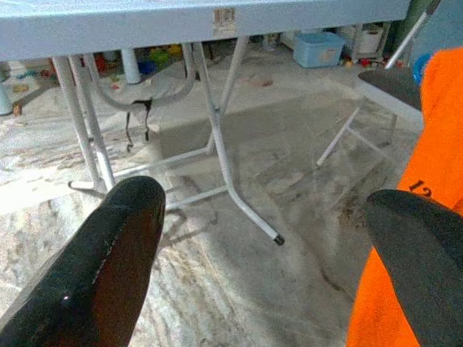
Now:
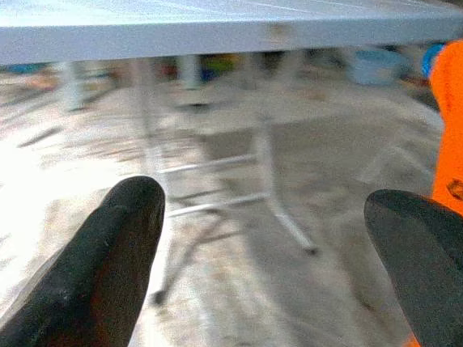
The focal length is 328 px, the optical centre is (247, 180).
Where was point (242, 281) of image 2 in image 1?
[211, 281]
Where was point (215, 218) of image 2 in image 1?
[175, 219]
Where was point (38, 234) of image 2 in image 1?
out of view
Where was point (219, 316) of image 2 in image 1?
[192, 321]
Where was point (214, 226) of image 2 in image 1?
[175, 226]
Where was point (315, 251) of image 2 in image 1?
[281, 241]
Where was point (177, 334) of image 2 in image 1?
out of view
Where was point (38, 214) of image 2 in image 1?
out of view
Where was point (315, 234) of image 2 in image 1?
[278, 223]
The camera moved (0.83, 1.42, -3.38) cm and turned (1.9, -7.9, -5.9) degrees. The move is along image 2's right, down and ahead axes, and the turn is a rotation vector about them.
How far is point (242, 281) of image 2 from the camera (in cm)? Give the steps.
Same point in image 1: (211, 281)
Lens distortion: small
Without the rotation = (211, 281) rotated by (-1.9, 7.9, 5.9) degrees = (245, 290)
Parallax in y = 290 − 281 = 9 px, too small to triangulate
Depth ≈ 92.6 cm
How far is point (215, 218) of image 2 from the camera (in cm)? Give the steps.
Same point in image 1: (175, 219)
Lens distortion: small
Without the rotation = (175, 219) rotated by (-1.9, 7.9, 5.9) degrees = (217, 224)
Parallax in y = 224 − 218 = 6 px, too small to triangulate
Depth ≈ 110.6 cm
